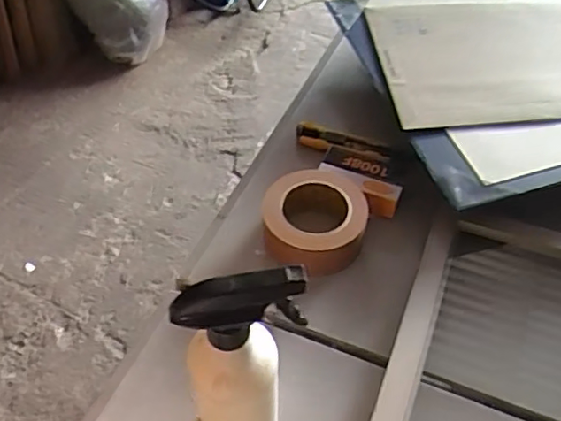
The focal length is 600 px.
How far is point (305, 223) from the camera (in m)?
0.646
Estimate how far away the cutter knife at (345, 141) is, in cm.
79.0
